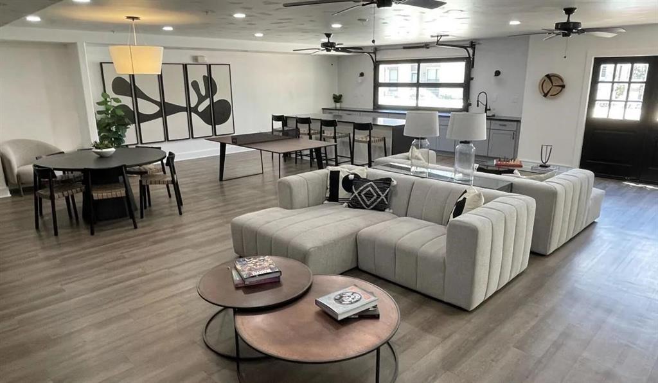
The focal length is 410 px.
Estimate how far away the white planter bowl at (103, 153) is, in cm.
498.4
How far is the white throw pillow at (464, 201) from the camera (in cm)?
323.6
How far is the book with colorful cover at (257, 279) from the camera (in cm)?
243.6
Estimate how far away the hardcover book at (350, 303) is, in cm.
215.6
